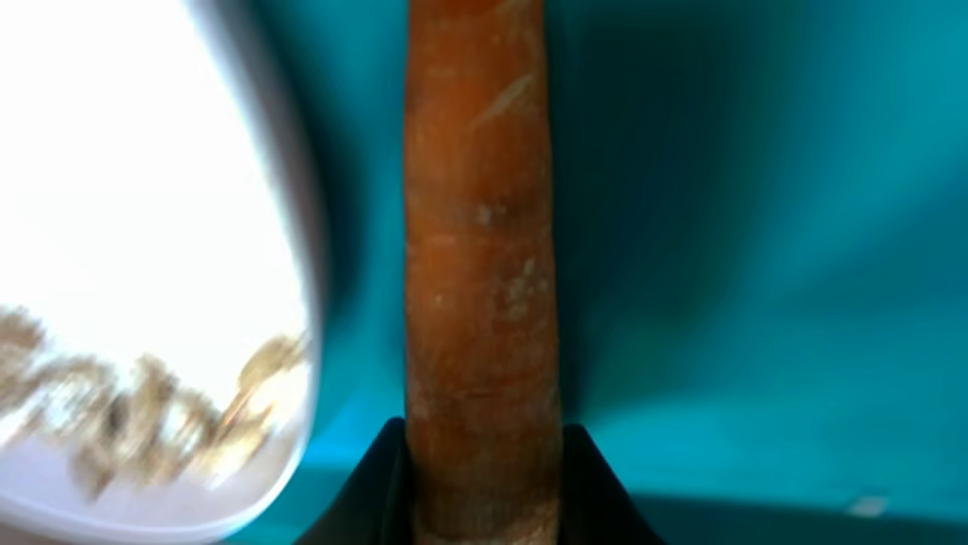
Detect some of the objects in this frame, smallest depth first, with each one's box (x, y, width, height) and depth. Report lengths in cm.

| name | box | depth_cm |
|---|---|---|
| white bowl | [0, 0, 324, 543] | 8.5 |
| beige food piece | [239, 336, 67, 55] | 9.8 |
| beige food piece | [191, 421, 77, 66] | 11.2 |
| beige food piece | [153, 391, 65, 87] | 11.4 |
| beige food piece | [110, 356, 64, 109] | 11.6 |
| beige food piece | [38, 357, 75, 84] | 11.7 |
| beige food piece | [71, 447, 44, 54] | 12.9 |

